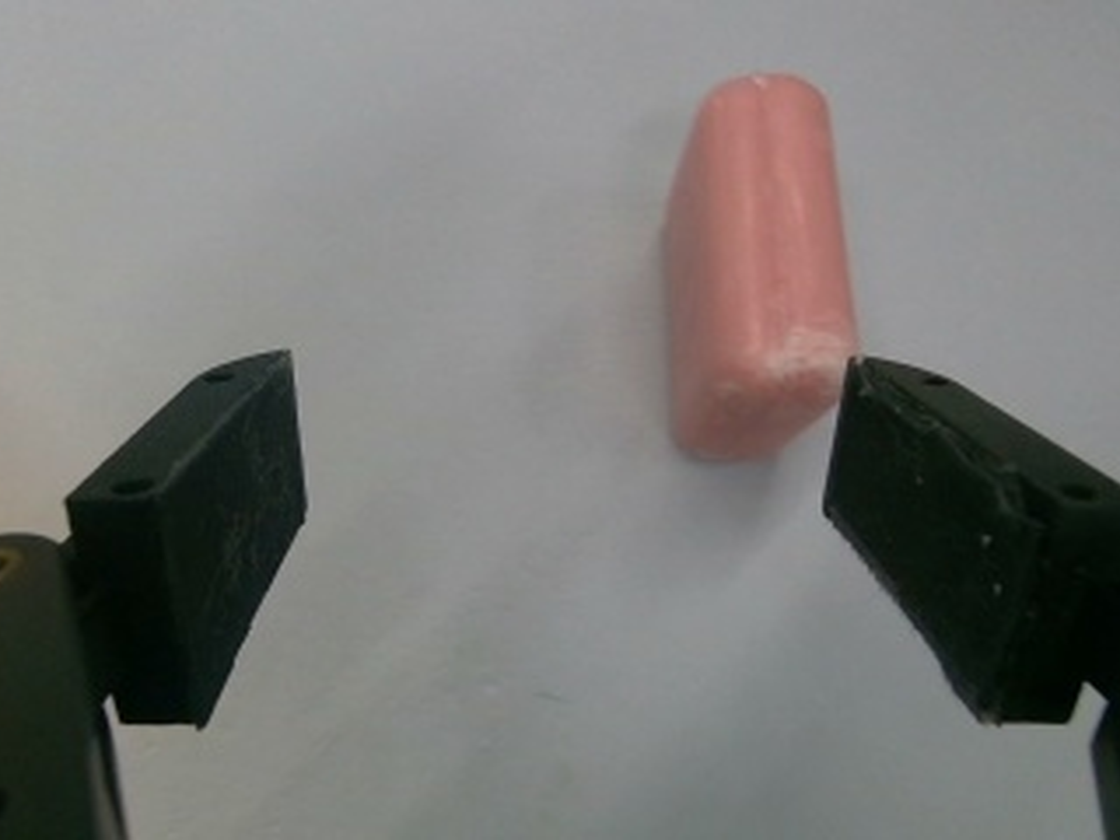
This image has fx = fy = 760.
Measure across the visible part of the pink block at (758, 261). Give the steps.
Real span: about 8.5 cm
Opposite edges: (751, 78), (767, 453)
Apparent span = sqrt((767 - 751)^2 + (453 - 78)^2) = 375 px
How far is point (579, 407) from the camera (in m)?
0.20
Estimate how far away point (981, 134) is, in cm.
22.9
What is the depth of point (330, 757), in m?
0.17
